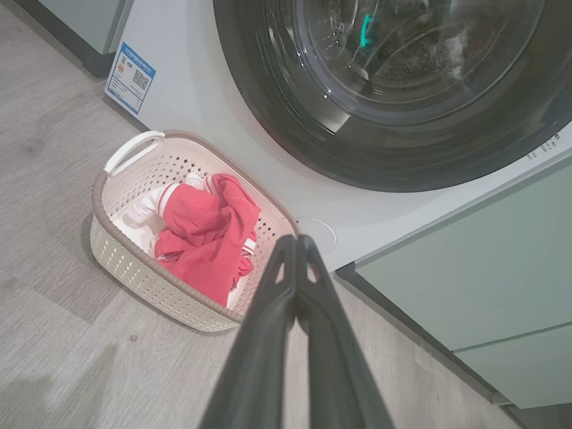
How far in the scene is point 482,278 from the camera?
2.043 ft

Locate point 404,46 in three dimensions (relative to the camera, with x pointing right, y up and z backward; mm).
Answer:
(171, 242, -427)

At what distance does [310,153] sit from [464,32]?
0.263 meters

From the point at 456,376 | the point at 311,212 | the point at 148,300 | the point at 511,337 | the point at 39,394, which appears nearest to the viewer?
the point at 39,394

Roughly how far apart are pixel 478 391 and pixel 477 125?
1042 mm

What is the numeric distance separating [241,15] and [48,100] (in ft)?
1.332

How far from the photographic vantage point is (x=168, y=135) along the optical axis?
19.06 inches

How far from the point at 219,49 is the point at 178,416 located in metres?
0.559

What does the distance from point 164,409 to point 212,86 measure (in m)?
0.512

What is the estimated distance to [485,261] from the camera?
591 millimetres

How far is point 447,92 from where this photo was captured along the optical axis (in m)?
0.424

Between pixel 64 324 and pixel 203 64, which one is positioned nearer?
pixel 64 324

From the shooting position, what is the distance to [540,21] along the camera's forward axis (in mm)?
330

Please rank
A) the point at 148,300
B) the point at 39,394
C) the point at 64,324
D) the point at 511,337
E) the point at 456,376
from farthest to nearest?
the point at 456,376, the point at 511,337, the point at 148,300, the point at 64,324, the point at 39,394

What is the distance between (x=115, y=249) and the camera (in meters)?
0.399

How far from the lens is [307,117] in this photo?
0.473m

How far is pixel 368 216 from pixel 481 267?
0.273 metres

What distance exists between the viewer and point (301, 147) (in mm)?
495

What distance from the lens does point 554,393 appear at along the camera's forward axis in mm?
818

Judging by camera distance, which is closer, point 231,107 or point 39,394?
point 39,394

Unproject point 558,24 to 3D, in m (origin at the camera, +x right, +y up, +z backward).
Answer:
(0.316, 0.223, -0.322)

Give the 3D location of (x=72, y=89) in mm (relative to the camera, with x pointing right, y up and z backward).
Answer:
(-417, 245, -608)
